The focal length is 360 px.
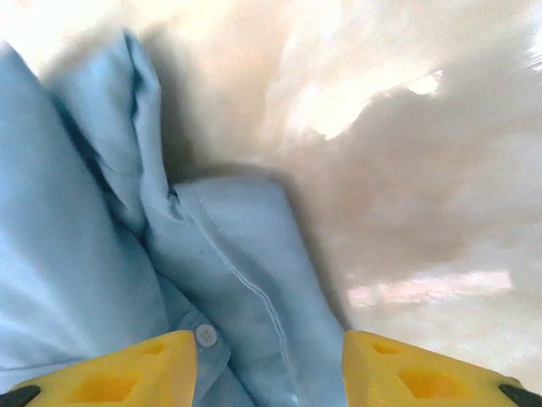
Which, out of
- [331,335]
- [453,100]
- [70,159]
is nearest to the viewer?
[453,100]

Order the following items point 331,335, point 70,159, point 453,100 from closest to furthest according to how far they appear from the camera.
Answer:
point 453,100 < point 70,159 < point 331,335

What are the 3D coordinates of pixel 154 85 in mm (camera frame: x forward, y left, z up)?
(143, 46, 47)

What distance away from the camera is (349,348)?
8.7 centimetres

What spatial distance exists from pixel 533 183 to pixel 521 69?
0.035m

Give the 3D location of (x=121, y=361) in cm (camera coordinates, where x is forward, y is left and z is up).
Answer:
(7.2, 3.0, -3.2)

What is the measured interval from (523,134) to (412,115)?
0.033 metres

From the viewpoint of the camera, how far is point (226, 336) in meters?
0.174

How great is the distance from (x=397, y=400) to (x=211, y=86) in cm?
13.2

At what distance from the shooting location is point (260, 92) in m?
0.143

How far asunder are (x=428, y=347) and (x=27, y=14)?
25.0 cm

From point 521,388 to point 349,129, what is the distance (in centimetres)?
9.4

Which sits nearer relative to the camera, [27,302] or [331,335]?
[27,302]

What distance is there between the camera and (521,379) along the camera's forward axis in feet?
0.458

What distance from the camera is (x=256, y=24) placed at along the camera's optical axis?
13.4cm

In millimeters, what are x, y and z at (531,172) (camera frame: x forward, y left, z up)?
(113, -82, 10)

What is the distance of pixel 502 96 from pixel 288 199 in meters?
0.084

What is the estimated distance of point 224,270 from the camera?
0.525ft

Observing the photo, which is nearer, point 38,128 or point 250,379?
point 38,128

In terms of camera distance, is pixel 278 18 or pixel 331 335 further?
pixel 331 335

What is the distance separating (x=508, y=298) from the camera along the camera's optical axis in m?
0.130

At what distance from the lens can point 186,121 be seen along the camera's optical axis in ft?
0.538

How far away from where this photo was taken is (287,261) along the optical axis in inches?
5.97
